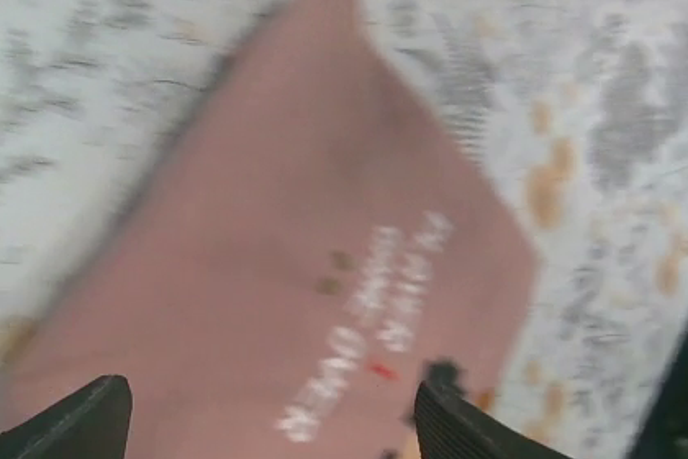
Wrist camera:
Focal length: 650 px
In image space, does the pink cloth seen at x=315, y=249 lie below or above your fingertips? above
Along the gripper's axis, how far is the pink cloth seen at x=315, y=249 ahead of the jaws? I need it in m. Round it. roughly 0.12 m
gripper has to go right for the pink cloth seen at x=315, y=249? yes
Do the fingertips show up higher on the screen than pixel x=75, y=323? no
